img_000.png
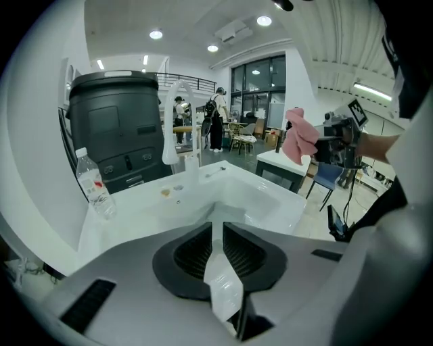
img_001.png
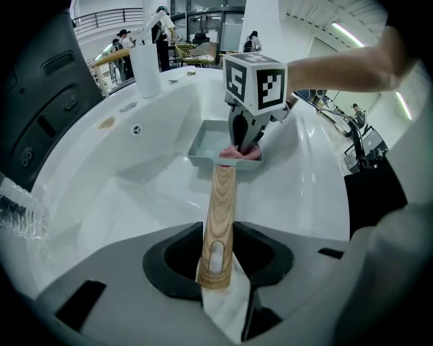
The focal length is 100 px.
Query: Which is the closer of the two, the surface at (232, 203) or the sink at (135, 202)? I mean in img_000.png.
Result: The sink at (135, 202)
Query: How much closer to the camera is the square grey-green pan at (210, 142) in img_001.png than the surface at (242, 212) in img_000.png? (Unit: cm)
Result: 15.2 cm
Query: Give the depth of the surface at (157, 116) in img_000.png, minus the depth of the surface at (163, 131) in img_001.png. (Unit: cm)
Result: 31.8 cm
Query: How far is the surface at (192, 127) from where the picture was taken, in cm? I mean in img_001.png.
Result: 32.5 cm
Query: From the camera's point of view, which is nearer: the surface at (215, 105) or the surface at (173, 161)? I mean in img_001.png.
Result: The surface at (173, 161)
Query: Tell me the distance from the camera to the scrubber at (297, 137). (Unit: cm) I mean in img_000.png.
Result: 17.3 cm
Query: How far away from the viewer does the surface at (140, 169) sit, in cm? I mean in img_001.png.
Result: 20.0 cm
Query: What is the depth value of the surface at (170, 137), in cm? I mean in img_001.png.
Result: 26.0 cm
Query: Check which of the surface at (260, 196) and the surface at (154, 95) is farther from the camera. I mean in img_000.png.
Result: The surface at (154, 95)
